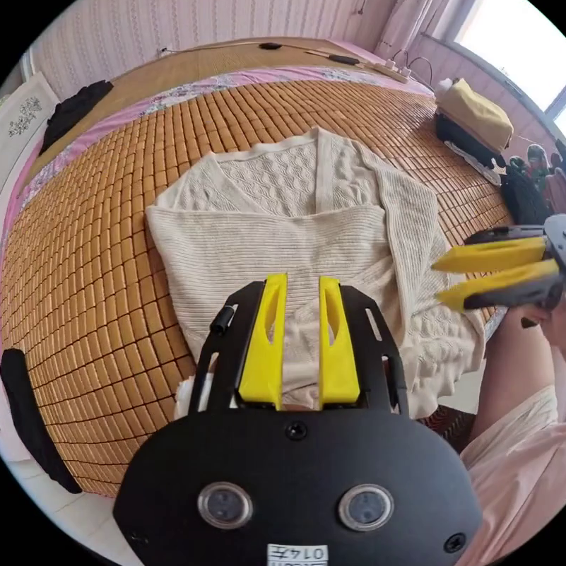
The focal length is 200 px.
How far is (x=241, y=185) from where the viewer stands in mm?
298

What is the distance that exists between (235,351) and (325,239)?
23.1cm

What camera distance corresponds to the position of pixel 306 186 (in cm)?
30.5

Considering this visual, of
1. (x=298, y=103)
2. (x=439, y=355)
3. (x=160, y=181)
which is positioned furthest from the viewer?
(x=298, y=103)

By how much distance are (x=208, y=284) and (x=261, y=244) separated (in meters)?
0.089

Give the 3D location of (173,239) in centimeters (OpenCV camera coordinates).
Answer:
(-16.0, -6.0, 26.2)

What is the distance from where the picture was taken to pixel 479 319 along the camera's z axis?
239 mm

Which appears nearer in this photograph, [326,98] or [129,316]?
[129,316]

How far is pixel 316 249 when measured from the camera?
0.269 metres

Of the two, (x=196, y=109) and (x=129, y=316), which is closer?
(x=129, y=316)

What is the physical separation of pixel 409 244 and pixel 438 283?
8.1 centimetres

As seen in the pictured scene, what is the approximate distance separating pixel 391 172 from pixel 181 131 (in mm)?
475

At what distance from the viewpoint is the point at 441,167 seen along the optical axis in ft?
1.199

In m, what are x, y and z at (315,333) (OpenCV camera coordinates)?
(0.038, 0.060, 0.232)

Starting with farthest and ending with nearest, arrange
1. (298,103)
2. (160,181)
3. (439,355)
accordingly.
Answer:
(298,103) → (160,181) → (439,355)

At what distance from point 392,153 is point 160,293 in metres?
0.538

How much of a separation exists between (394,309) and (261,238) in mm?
211

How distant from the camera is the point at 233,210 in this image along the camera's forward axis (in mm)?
284

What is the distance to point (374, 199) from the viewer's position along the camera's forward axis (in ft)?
0.998

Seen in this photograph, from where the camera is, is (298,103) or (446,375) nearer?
(446,375)

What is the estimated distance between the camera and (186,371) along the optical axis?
223mm

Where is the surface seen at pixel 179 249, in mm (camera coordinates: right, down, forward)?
(-147, -45, 259)

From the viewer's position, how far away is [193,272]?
25.1 cm
